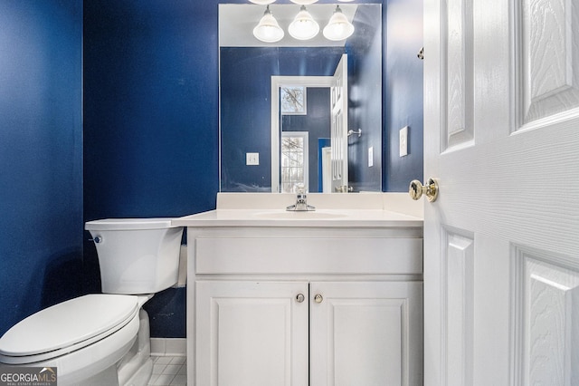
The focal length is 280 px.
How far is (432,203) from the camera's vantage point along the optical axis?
0.73 m

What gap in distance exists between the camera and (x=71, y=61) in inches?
59.3

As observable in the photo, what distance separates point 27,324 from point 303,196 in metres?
1.12

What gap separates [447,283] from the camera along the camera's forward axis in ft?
2.14

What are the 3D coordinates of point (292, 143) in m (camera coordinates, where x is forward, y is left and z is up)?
(1.51, -0.02, 0.26)

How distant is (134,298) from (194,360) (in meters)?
0.39

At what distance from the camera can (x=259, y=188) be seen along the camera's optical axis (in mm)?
1528

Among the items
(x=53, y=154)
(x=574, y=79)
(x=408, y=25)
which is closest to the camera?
(x=574, y=79)

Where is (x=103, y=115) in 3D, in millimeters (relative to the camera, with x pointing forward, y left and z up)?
(1567, 1034, 430)

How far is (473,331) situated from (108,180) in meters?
1.74

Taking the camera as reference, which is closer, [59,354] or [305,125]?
[59,354]

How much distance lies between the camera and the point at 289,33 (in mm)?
1509

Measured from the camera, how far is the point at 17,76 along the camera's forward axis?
48.3 inches

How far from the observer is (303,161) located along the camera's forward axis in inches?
59.6

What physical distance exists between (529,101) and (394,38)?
110 centimetres

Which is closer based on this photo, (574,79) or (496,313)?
(574,79)

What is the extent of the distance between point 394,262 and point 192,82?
4.50 feet

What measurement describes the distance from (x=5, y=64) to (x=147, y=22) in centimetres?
69

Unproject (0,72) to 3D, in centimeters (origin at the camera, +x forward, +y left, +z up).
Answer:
(115, 118, 49)

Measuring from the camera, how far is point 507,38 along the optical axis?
18.2 inches

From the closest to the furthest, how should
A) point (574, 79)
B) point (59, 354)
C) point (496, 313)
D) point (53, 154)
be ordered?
1. point (574, 79)
2. point (496, 313)
3. point (59, 354)
4. point (53, 154)

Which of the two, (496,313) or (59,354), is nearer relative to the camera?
(496,313)

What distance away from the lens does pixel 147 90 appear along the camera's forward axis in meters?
1.56
